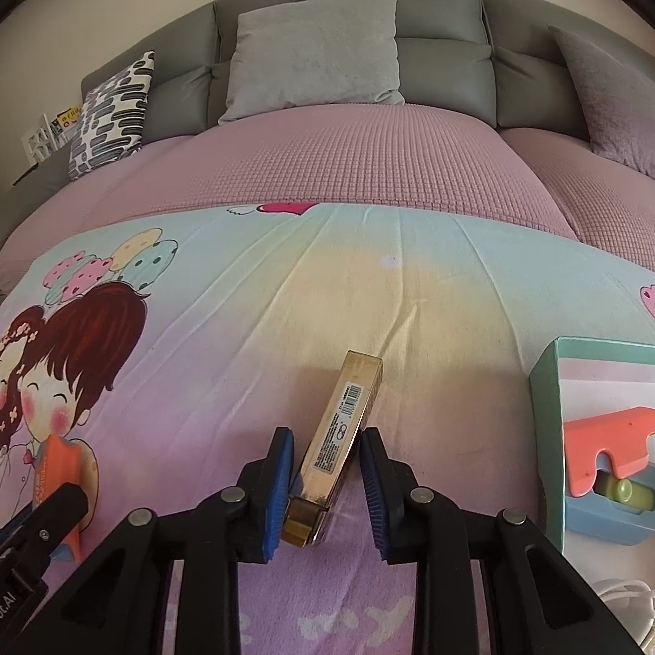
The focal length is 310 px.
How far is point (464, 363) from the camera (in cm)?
13.6
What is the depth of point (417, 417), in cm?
12.7
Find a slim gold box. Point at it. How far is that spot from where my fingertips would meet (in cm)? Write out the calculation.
Where the fingertips would meet: at (325, 441), depth: about 12.9 cm
Slim gold box: at (318, 480), depth: about 10.2 cm
Forward = object depth - fingertip depth = 10.2 - 12.9 = -2.7 cm
Right of the fingertips: about -0.3 cm
Down from the fingertips: about 0.7 cm
Total distance = sqrt(forward^2 + right^2 + down^2) = sqrt((-2.7)^2 + (-0.3)^2 + 0.7^2) = 2.8 cm
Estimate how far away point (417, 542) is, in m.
0.063
